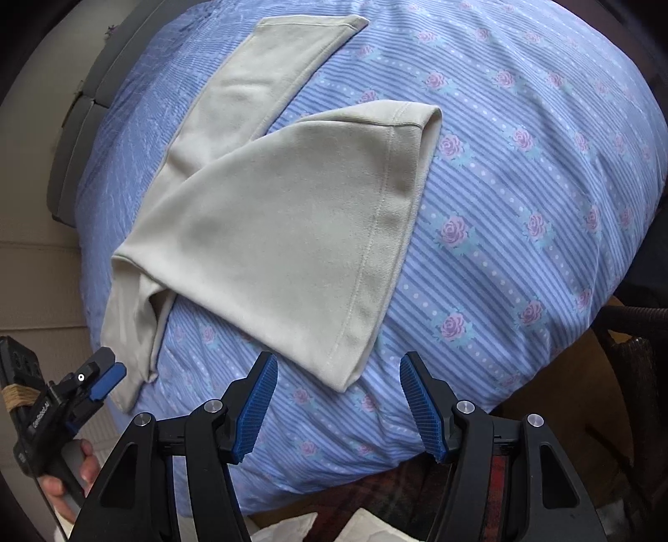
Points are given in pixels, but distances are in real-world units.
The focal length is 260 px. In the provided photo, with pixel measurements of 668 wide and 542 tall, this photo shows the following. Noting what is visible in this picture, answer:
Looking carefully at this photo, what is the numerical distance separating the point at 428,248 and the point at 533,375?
146mm

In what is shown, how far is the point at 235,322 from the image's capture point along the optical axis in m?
0.238

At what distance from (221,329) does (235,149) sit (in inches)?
8.02

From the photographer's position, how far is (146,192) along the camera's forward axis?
35.1 cm

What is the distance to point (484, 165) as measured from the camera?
0.474 feet

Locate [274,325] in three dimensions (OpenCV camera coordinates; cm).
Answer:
(-5.5, 3.5, 22.2)

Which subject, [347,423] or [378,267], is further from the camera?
[347,423]

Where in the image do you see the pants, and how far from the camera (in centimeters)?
(284,234), 21.0 centimeters

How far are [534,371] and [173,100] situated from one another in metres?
0.731

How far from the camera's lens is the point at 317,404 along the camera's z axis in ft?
0.701

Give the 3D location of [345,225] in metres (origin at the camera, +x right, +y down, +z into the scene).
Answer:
(0.006, -0.044, 0.184)

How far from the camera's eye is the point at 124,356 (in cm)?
39.7

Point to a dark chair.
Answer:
[635, 375]

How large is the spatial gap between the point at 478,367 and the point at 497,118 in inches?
7.48

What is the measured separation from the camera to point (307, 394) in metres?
0.216

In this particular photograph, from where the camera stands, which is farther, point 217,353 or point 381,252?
point 217,353

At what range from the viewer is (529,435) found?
2.11 inches

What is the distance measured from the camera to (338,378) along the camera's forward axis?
0.198m
